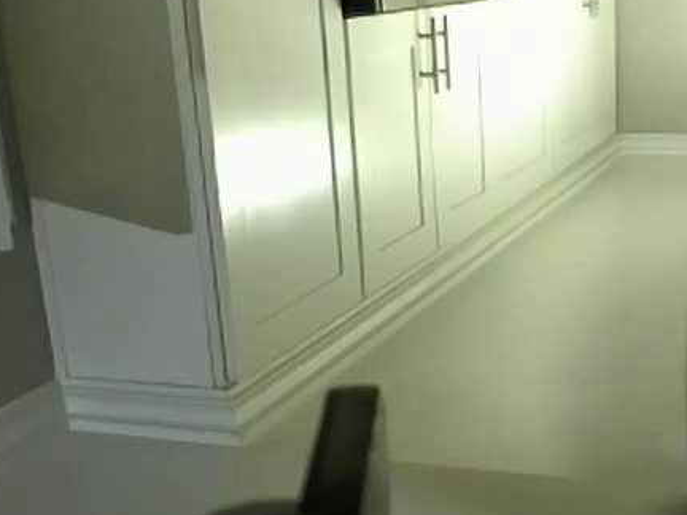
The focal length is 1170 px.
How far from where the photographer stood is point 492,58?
112.17 inches

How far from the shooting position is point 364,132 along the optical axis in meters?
2.160

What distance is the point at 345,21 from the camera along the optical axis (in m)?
2.093

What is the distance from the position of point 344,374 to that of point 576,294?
0.678 meters

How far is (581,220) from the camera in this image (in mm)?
3161

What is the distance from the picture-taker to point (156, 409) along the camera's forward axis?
1794 mm

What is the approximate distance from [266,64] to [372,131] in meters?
0.399

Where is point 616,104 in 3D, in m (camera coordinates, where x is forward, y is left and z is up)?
(4.208, -0.998, 0.562)

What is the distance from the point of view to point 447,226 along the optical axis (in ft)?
8.398

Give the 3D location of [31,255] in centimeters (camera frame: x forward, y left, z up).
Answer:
(181.4, 45.8, 0.1)

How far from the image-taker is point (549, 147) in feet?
10.937

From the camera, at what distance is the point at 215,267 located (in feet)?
5.635

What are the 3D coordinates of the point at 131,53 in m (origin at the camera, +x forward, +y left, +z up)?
(1.691, 0.288, 0.282)

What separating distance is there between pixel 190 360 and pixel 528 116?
1636 millimetres

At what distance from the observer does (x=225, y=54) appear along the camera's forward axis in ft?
5.678

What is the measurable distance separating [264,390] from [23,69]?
1.905 feet

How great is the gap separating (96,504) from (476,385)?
70.8 centimetres
